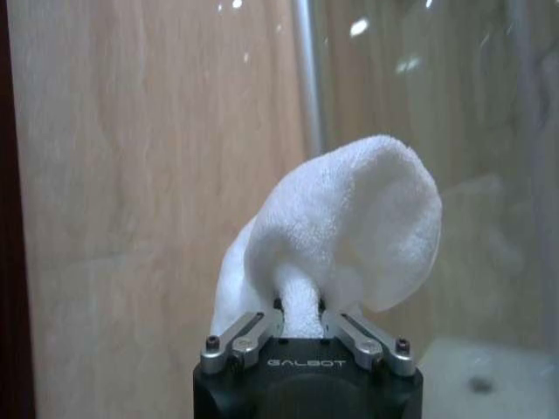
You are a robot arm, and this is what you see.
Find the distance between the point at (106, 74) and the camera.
36.0 centimeters
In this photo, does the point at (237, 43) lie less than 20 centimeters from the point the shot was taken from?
no
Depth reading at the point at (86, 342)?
32.3 centimeters
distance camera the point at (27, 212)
29.7 centimeters
